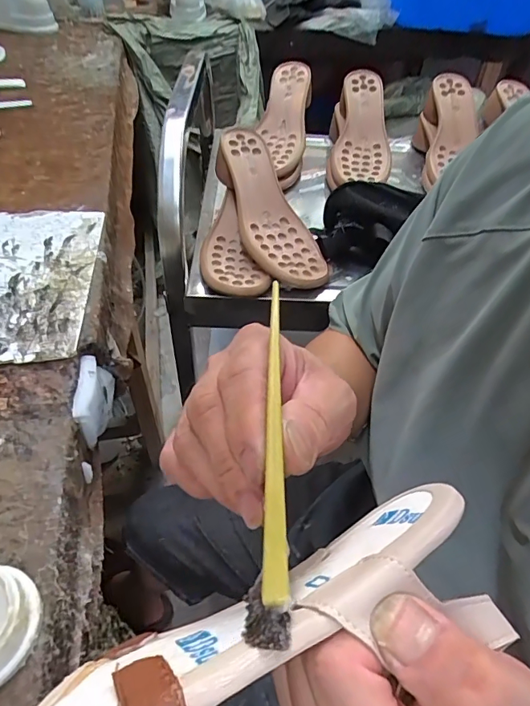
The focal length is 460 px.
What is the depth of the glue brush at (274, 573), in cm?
16.2
